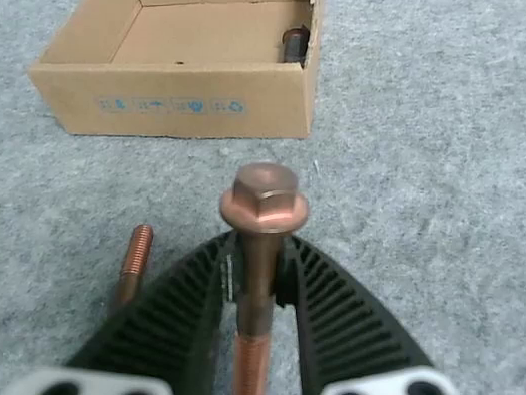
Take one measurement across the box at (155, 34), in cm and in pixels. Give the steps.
Real size: about 15.6 cm
Endpoints: (57, 33), (319, 36)
Apparent size = sqrt((319 - 57)^2 + (36 - 33)^2) = 262 px
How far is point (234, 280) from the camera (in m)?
0.112
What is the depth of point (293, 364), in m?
0.180
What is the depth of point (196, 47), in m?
0.327
